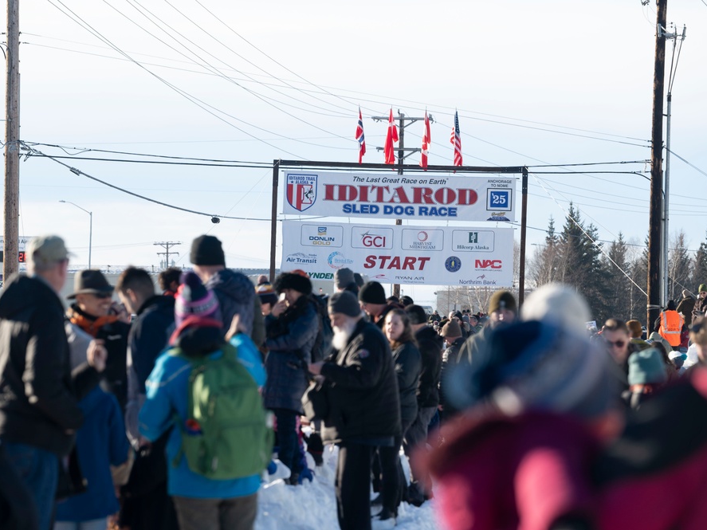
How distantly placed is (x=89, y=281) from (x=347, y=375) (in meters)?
2.21

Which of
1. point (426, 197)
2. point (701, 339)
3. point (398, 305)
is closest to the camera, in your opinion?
point (701, 339)

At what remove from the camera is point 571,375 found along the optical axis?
3.95 m

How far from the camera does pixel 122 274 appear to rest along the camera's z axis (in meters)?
13.1

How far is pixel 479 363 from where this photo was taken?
4.12 meters

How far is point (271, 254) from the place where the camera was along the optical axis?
45.3 metres

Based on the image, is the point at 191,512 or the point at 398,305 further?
the point at 398,305

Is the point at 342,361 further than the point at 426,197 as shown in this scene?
No

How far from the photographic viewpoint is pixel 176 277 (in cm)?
1419

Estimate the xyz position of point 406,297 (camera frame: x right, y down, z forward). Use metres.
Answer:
(0.88, 0.55, 30.22)

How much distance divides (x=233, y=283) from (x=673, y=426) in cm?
910

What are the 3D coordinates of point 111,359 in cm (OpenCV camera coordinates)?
(-167, 66, 1244)

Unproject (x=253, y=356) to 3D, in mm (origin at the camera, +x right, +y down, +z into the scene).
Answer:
(-592, 545, 10708)

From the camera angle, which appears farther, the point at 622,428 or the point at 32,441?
the point at 32,441

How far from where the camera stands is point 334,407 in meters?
13.8

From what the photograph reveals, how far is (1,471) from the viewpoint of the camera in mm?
7098

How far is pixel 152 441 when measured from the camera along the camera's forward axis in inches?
397

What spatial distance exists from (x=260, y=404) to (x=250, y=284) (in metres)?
3.37

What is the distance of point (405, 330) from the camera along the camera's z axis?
1725 cm

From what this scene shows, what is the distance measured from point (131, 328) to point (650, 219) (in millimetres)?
33379

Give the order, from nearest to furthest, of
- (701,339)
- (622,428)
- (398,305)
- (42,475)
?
(622,428) → (42,475) → (701,339) → (398,305)

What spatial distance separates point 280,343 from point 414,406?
149 centimetres

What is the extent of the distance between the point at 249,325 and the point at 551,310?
8.84 m
